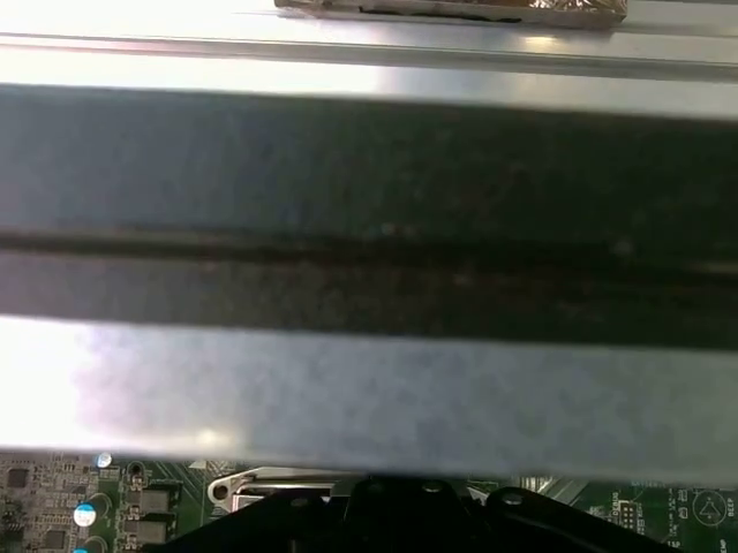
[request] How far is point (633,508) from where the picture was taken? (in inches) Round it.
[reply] Somewhere near 6 inches.
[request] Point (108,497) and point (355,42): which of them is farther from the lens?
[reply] Looks like point (355,42).
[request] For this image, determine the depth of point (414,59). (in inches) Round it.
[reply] Point (414,59) sits about 8 inches away.
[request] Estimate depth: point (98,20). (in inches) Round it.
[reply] Looks like 8 inches.
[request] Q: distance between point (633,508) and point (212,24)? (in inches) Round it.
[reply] That's roughly 10 inches.
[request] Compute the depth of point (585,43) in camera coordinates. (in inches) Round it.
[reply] That's 8 inches.
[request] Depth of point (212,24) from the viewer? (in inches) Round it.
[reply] It's roughly 8 inches from the lens.
